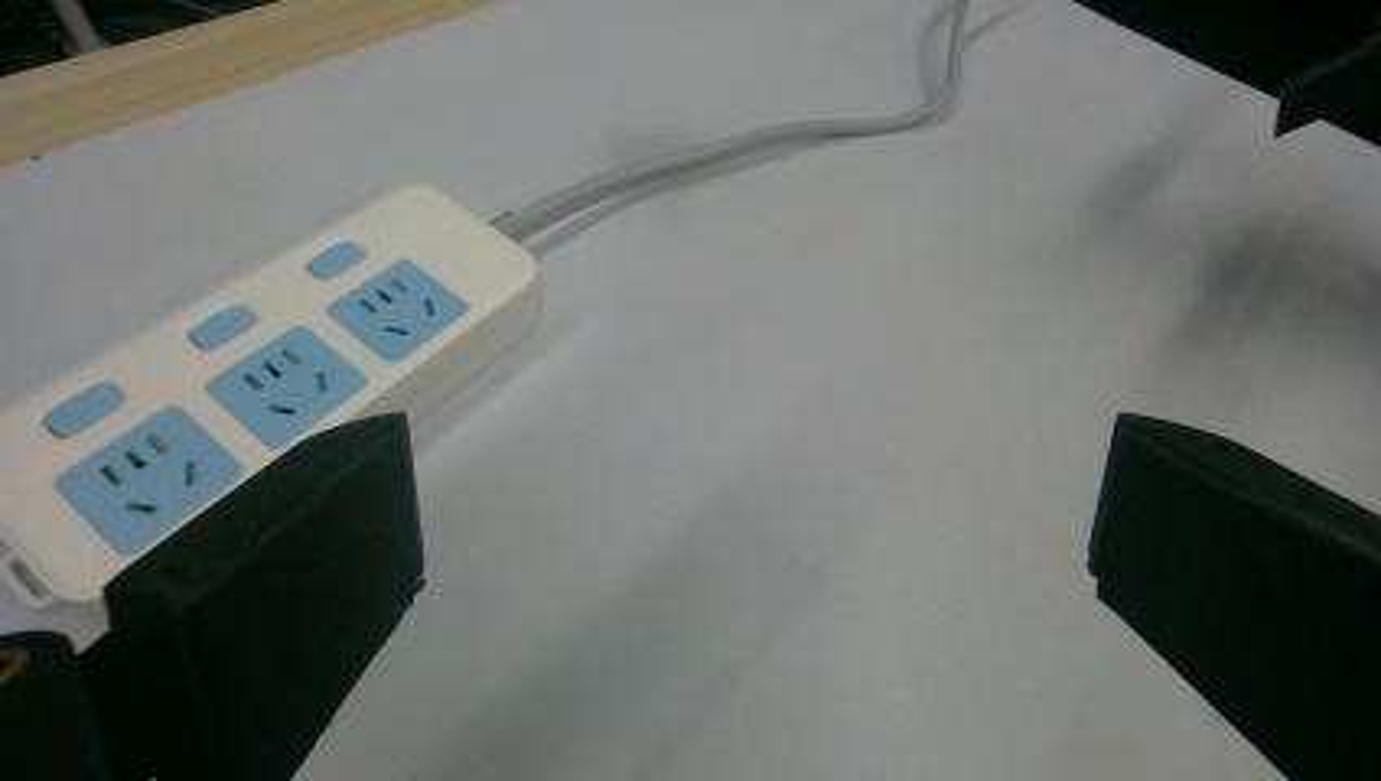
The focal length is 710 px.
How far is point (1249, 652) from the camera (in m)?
0.068
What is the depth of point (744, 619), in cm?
22.3
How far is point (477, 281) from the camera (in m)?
0.248
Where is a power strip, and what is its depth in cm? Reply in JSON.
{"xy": [372, 317], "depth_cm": 23.2}
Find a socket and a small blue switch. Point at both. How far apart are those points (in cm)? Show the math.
Socket: at (294, 382), depth ≈ 21.4 cm
Small blue switch: at (79, 414), depth ≈ 19.8 cm
Offset in the image plane ≈ 5.3 cm
Depth offset = 21.4 − 19.8 = 1.6 cm
Straight-line distance = √(offset in the image plane² + depth offset²) = √(5.3² + 1.6²) = 5.5 cm
